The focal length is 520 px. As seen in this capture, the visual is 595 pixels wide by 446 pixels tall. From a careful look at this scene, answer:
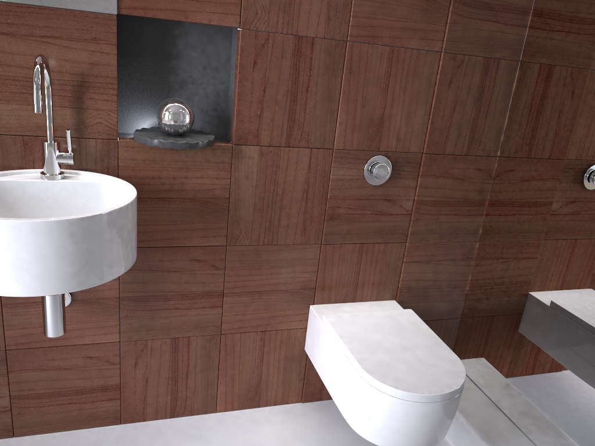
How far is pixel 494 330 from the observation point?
1810 millimetres

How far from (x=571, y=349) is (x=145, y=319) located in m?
1.28

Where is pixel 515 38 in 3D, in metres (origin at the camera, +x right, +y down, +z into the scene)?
(0.70, -0.59, 1.65)

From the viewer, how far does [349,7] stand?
4.81ft

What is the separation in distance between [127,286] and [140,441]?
20.5 inches

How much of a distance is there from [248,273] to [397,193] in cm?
56

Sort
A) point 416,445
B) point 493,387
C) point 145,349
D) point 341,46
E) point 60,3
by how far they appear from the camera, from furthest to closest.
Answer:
1. point 493,387
2. point 145,349
3. point 341,46
4. point 416,445
5. point 60,3

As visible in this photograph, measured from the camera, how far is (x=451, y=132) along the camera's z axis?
5.56 ft

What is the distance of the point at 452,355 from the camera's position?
4.95 feet

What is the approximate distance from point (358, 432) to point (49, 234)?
966mm

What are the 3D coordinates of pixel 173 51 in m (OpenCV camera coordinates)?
(-0.36, -0.49, 1.48)

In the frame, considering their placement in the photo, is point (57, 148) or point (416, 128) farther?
point (416, 128)

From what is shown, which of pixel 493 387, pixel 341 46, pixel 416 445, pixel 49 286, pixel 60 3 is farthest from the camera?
pixel 493 387

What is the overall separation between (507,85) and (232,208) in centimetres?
99

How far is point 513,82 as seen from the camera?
170 cm

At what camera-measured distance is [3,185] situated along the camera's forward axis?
1.28 m

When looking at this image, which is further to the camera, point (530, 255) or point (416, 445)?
point (530, 255)

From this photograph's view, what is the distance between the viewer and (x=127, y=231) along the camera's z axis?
1.19 meters

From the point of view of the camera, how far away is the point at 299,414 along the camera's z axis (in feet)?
6.07

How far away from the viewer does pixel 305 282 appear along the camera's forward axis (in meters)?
1.74

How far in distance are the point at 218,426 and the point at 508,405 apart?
0.98 meters

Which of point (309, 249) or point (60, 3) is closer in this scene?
point (60, 3)

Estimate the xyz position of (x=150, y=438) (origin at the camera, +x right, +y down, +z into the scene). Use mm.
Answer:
(-477, 697, 1668)
